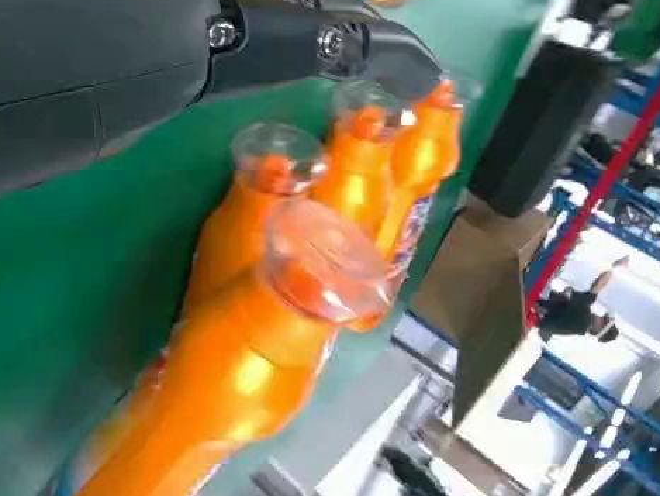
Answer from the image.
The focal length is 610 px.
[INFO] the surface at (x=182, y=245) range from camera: 40 centimetres
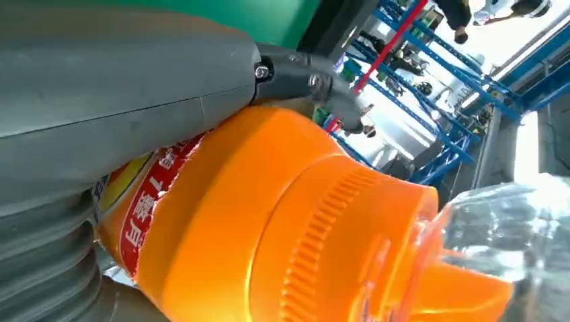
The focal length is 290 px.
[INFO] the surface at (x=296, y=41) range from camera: 83 centimetres
